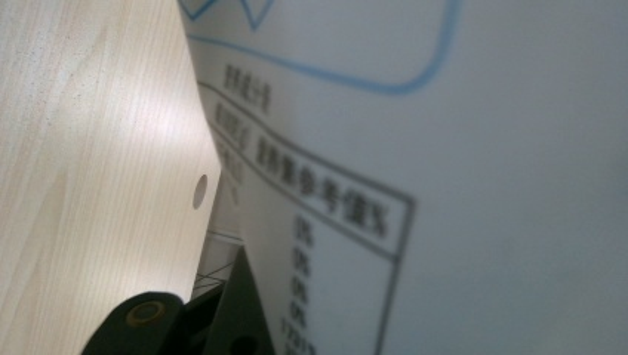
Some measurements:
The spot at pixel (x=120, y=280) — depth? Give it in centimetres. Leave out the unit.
24.9
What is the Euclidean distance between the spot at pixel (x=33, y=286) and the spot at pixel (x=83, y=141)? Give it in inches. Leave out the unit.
3.1
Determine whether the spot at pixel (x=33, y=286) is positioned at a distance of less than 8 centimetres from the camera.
no
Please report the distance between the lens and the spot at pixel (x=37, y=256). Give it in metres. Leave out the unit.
0.162
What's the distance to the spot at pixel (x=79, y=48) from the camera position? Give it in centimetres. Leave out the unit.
16.3
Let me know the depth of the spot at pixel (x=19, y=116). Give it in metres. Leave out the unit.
0.138
